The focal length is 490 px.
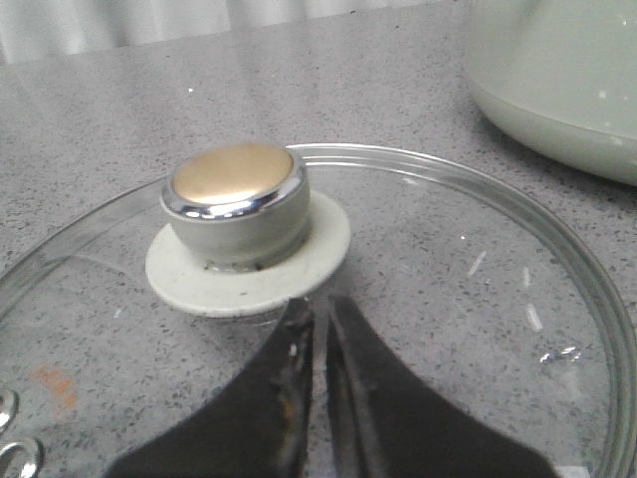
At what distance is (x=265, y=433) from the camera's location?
61 mm

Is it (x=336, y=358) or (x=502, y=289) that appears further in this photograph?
(x=502, y=289)

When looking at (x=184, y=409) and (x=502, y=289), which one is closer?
(x=184, y=409)

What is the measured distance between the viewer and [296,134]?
0.335 m

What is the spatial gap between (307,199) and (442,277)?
2.89 inches

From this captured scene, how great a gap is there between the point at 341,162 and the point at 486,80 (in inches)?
3.55

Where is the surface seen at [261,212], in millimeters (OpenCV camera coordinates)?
(-17, -2, 145)

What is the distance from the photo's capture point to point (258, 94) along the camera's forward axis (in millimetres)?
413

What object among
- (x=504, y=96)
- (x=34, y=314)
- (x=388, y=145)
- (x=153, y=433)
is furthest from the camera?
(x=388, y=145)

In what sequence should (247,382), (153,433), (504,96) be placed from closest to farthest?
(247,382) < (153,433) < (504,96)

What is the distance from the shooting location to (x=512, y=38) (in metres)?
0.227

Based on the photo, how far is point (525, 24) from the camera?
0.216 metres

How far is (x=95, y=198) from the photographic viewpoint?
0.293 m

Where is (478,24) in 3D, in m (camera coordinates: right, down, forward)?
(0.081, -0.099, 0.252)

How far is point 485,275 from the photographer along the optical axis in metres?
0.198

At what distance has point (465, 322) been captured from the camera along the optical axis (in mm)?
179

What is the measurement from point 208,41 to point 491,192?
45.2cm

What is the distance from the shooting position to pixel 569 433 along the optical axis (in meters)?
0.140

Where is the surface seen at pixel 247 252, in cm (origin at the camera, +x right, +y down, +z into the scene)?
(-2.2, 1.0, 15.2)

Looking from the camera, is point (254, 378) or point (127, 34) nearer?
point (254, 378)

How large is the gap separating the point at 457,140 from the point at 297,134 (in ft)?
0.347

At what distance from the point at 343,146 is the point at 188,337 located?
161 millimetres

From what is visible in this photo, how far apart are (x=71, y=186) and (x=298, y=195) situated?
0.711 feet
